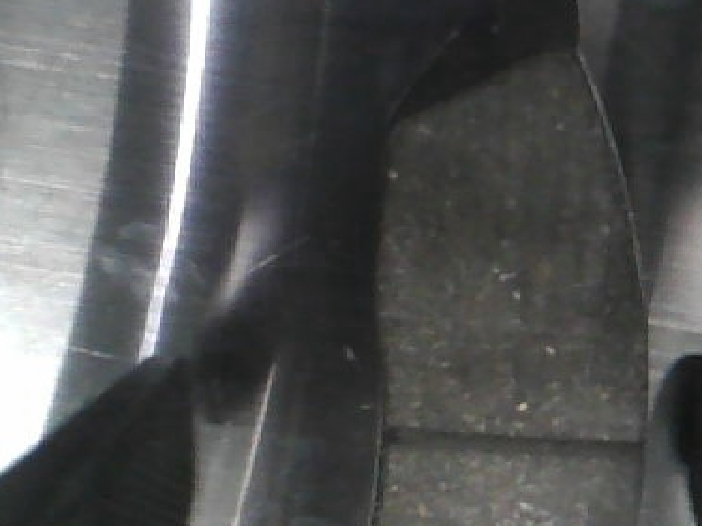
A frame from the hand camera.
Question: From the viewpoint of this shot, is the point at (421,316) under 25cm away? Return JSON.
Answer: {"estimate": true}

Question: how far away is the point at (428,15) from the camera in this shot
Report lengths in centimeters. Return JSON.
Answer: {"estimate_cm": 12.4}

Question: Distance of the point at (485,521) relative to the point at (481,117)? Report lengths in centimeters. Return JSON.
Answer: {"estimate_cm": 5.2}

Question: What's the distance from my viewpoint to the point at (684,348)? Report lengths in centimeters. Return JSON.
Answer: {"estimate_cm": 13.3}

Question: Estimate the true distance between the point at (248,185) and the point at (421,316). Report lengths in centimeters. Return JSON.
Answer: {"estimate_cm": 3.4}

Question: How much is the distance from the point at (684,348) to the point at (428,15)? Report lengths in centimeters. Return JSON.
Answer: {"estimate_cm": 6.1}

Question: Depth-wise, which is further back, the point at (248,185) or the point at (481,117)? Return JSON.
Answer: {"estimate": "point at (248,185)"}

